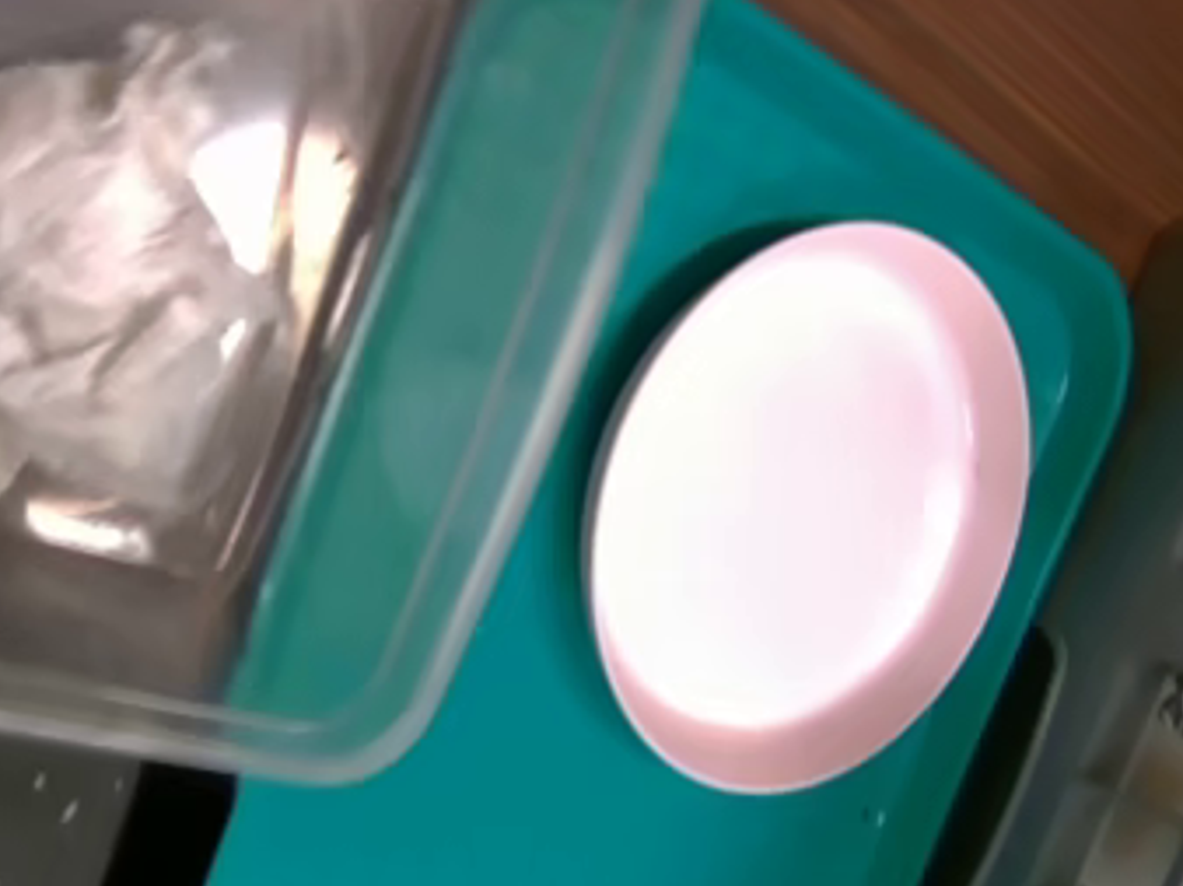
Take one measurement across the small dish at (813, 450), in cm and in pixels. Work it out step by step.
Physical span ≈ 18.5 cm
Edge pixels: (676, 764), (936, 244)
Apparent span = √((936 − 676)² + (764 − 244)²) = 581 px
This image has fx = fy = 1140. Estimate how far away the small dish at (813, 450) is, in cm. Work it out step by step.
Depth = focal length × physical span / apparent span = 1140 × 18.5 / 581 = 36.3 cm
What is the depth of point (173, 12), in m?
0.253
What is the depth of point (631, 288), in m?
0.333
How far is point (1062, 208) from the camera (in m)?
0.415
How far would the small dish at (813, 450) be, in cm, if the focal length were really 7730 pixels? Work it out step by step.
Depth = focal length × physical span / apparent span = 7730 × 18.5 / 581 = 246.1 cm
